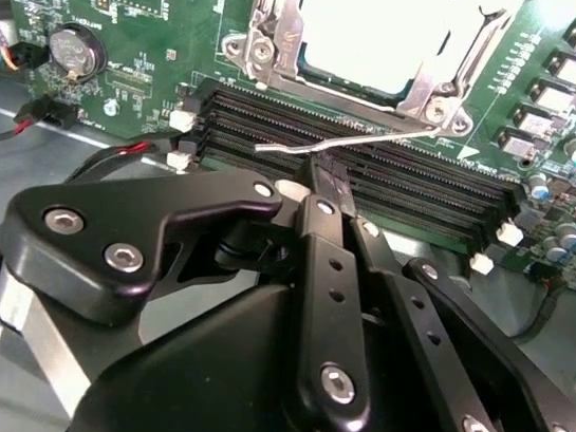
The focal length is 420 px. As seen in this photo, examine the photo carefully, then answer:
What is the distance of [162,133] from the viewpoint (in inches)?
7.14

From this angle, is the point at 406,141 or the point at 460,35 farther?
the point at 406,141

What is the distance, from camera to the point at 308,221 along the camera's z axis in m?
0.11

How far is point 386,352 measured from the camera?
0.09 meters

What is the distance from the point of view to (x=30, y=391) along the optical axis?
0.12 m

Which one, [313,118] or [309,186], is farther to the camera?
[313,118]

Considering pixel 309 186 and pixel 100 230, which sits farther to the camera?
pixel 309 186

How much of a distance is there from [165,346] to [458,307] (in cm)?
7.5

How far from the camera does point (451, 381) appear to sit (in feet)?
0.25

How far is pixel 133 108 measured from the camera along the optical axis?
192 mm

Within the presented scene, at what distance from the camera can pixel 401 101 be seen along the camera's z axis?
0.16m

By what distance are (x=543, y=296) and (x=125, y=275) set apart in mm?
204

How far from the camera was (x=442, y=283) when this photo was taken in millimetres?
115

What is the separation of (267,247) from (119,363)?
0.185 feet

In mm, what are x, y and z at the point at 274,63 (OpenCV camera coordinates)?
(-5, -58, 159)

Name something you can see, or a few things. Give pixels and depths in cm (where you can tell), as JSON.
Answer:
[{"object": "round silver coin battery", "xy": [75, 49], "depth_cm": 17.1}, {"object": "flat pale silvery square", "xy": [383, 19], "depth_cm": 13.7}, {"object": "thin silvery wire lever", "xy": [372, 141]}, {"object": "green motherboard", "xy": [137, 61], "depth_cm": 17.6}]

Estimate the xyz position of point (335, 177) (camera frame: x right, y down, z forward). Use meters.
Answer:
(0.017, -0.013, 0.146)

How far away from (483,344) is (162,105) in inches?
6.23
